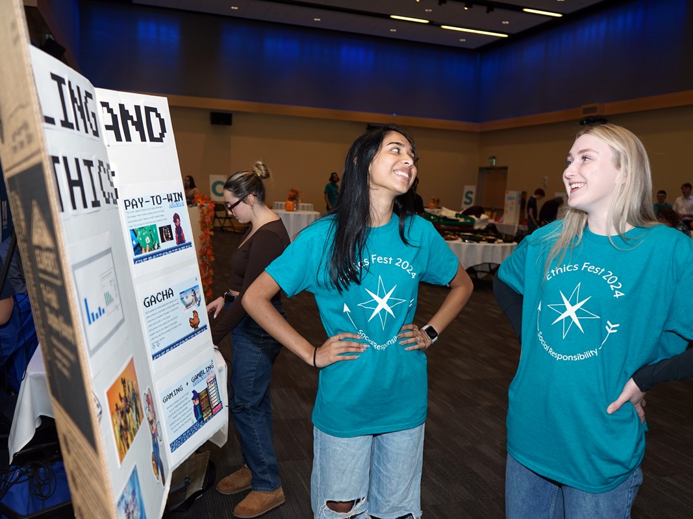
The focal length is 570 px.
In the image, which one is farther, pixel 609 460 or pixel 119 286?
pixel 609 460

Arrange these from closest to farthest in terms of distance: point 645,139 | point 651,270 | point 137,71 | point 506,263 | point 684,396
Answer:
1. point 651,270
2. point 506,263
3. point 684,396
4. point 645,139
5. point 137,71

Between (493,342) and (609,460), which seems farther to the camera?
(493,342)

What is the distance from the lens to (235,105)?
15641 millimetres

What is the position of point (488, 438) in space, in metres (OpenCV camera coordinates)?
(0.91, 1.16, 3.66)

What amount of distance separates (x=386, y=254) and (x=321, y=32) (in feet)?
51.9

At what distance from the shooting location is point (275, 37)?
15922 mm

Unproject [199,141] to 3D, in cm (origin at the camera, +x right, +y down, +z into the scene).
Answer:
(-407, -326, 1570)

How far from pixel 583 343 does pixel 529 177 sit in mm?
15290

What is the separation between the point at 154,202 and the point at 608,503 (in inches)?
57.2

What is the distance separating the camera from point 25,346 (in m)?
3.02

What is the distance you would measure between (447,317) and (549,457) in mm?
674

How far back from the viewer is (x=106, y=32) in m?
14.9

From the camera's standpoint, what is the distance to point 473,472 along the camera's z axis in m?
3.19

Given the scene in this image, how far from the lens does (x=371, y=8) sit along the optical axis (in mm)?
13636

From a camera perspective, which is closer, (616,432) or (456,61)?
(616,432)

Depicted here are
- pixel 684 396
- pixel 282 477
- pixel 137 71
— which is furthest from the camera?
pixel 137 71

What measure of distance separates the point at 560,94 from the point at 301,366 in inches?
503

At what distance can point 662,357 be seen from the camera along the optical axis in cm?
148

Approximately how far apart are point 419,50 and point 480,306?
38.3 ft

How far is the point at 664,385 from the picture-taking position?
489 centimetres

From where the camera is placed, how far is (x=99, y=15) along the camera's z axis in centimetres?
1478

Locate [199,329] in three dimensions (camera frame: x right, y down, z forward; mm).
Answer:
(-460, 221, 1782)
